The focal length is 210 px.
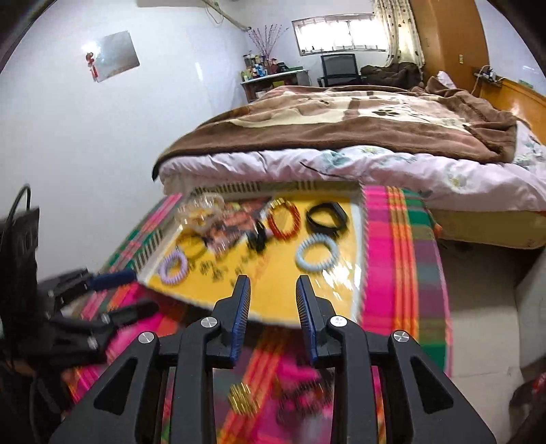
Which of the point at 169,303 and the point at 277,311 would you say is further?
the point at 169,303

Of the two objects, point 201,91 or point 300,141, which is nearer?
point 300,141

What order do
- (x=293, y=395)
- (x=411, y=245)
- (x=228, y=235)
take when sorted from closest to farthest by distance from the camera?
1. (x=293, y=395)
2. (x=411, y=245)
3. (x=228, y=235)

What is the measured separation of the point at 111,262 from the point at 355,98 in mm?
1437

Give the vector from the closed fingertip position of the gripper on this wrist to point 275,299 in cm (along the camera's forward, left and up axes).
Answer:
(9.8, -0.4, -4.2)

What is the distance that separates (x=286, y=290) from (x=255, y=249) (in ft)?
0.257

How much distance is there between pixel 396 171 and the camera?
458 mm

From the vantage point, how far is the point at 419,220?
25.4 cm

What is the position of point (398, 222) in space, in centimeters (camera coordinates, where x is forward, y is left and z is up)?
(26.2, -18.2, 1.0)

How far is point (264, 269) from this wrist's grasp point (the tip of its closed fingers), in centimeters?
13.3

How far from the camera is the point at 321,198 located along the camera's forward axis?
0.333 metres

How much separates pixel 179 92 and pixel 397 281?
1997 millimetres

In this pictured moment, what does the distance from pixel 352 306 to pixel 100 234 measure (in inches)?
58.83

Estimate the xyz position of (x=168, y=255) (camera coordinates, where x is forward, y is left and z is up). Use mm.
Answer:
(301, 161, -41)

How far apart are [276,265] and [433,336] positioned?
8.09 inches

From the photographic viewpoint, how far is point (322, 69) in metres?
2.009

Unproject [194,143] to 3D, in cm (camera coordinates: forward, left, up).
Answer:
(81.5, 33.5, 37.2)

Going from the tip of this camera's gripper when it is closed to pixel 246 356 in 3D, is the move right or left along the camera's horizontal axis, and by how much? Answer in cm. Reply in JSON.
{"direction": "left", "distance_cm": 2.7}

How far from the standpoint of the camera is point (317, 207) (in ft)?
1.007

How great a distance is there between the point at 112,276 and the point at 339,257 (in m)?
0.262

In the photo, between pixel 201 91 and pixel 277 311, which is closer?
pixel 277 311

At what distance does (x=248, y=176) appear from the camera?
67.5 cm

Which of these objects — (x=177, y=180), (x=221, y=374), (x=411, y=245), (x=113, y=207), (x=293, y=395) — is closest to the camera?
(x=293, y=395)

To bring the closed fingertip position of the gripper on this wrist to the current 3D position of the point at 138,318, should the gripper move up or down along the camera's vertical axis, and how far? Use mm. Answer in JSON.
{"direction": "down", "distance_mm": 33}

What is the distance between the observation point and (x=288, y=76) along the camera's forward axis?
2.037 metres

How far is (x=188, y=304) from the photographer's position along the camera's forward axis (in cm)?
25.0

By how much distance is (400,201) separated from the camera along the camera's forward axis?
29.1 centimetres
